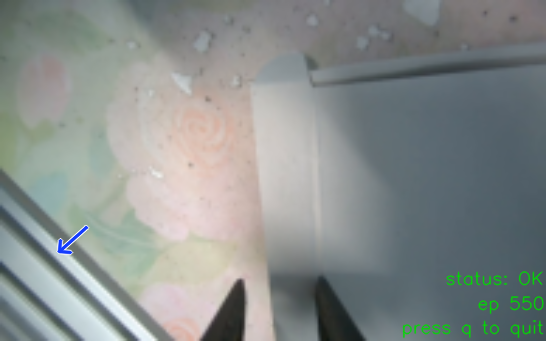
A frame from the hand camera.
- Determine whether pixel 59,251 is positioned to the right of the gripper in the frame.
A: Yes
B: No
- B: No
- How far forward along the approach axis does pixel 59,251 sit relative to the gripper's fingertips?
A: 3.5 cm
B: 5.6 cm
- A: 3.5 cm
